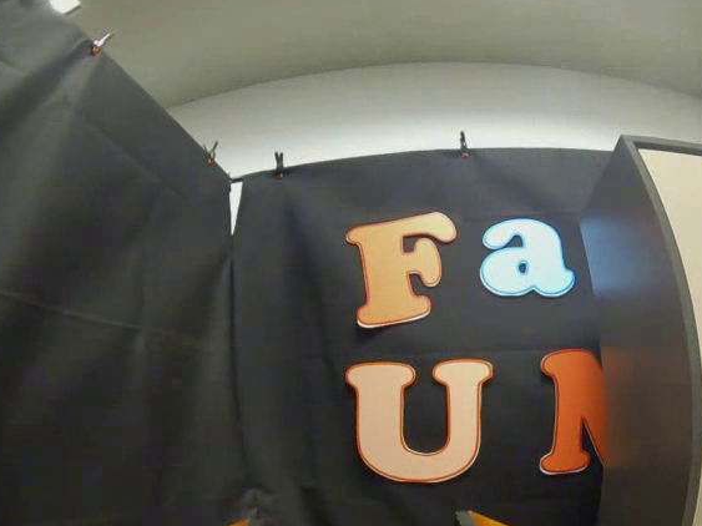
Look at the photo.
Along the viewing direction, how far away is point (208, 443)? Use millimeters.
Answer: 760
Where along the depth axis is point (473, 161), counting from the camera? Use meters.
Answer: 1.115
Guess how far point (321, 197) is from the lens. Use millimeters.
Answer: 1179
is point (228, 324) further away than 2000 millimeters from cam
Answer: nope
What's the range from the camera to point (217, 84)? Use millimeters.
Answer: 2216
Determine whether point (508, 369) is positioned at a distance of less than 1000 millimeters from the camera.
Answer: yep
